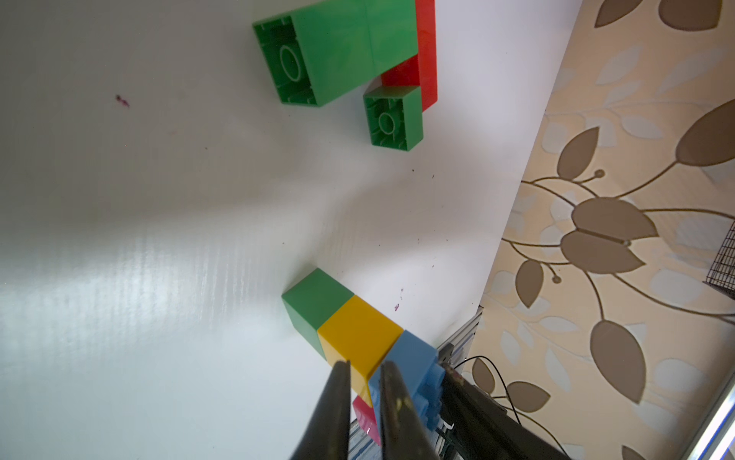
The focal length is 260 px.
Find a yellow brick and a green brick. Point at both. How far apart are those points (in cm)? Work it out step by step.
Yellow brick: at (358, 336), depth: about 14.0 cm
Green brick: at (391, 102), depth: about 15.6 cm
Gap across the image: about 12.9 cm
Depth gap = 15.6 - 14.0 = 1.6 cm
Total distance = sqrt(gap across the image^2 + depth gap^2) = sqrt(12.9^2 + 1.6^2) = 13.0 cm
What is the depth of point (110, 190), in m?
0.092
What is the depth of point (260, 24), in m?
0.106
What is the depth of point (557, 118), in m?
0.572
